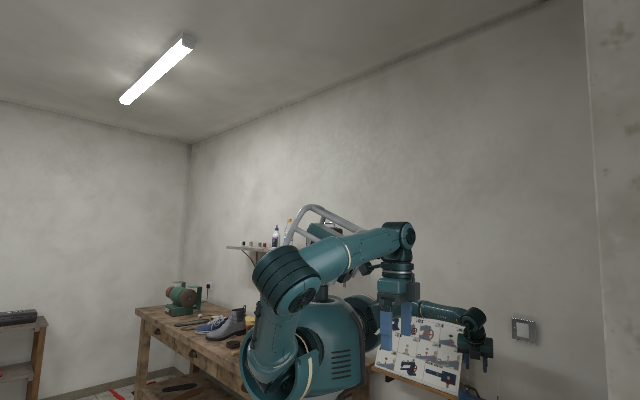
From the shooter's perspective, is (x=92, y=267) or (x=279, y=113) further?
(x=92, y=267)

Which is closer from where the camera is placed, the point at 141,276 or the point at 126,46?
the point at 126,46

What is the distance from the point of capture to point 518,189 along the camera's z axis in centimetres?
141.7

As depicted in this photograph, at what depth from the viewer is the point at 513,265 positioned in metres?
1.399

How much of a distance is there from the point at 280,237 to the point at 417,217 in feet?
3.814

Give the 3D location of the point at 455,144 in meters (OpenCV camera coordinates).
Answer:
(0.680, -0.278, 1.634)

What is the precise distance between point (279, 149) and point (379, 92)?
3.244ft

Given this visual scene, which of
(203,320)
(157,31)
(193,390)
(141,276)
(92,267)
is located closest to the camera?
(157,31)

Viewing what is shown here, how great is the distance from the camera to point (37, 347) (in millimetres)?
2548

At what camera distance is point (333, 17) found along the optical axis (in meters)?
1.573

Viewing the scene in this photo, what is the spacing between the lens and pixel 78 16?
1.631m

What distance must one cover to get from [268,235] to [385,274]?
2041mm

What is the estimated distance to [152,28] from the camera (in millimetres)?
1707

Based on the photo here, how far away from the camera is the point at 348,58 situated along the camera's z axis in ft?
6.320

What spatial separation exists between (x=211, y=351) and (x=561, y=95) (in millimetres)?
2133

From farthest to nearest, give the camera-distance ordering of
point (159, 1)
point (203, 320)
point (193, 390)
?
point (193, 390), point (203, 320), point (159, 1)

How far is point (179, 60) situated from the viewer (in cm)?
189.5

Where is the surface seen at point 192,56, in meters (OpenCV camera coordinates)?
(-0.769, -0.865, 1.964)

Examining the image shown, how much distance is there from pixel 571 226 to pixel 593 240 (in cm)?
8.3

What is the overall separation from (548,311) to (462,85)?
1.094 metres

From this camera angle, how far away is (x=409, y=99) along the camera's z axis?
1849 mm

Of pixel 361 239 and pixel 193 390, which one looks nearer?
pixel 361 239

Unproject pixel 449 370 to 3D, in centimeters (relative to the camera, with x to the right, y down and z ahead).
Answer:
(56.7, 74.6, 142.5)
